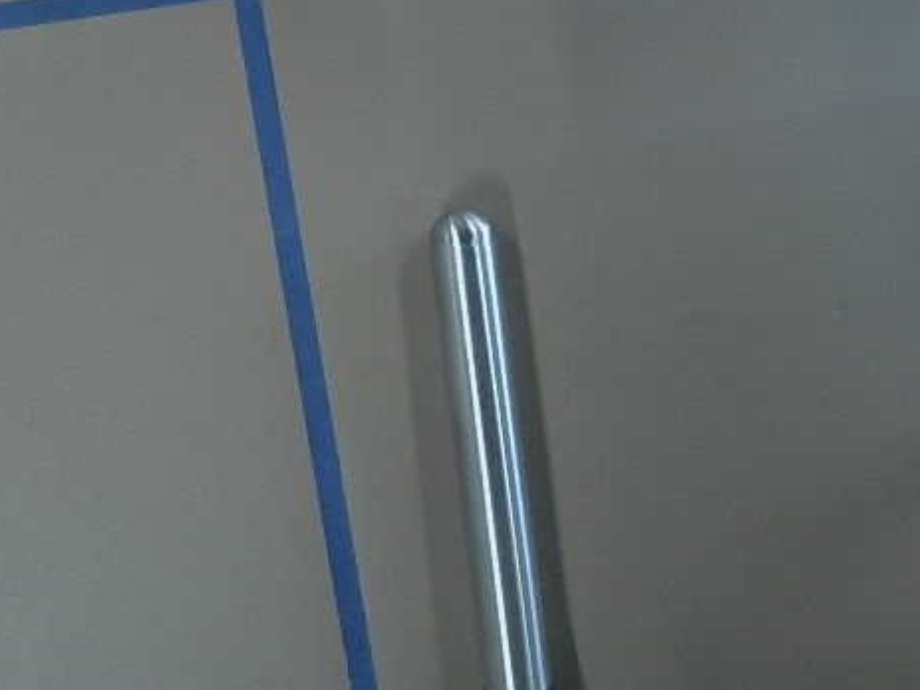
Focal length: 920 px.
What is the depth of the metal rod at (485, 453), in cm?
33.1
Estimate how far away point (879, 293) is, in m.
0.361
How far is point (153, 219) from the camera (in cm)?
33.7
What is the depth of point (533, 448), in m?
0.350
